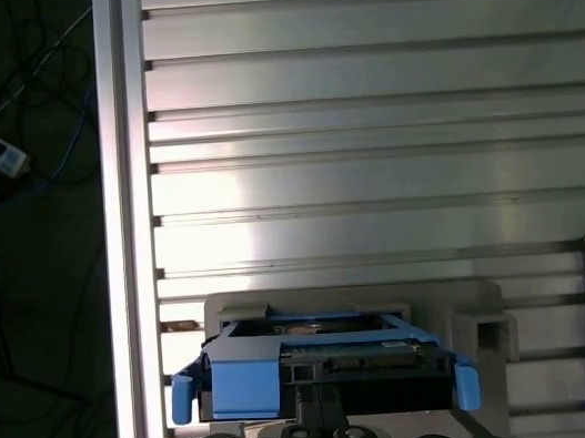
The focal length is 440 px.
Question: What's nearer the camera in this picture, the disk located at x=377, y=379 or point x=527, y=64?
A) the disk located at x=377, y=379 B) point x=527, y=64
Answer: A

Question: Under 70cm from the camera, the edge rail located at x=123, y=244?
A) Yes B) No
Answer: A

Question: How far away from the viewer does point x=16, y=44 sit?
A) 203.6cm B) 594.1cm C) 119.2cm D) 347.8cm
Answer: C

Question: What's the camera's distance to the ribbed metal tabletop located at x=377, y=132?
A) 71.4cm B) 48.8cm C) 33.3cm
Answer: C

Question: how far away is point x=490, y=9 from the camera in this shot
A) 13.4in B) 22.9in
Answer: A

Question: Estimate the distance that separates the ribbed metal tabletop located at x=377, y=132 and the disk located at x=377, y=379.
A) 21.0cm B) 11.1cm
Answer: A

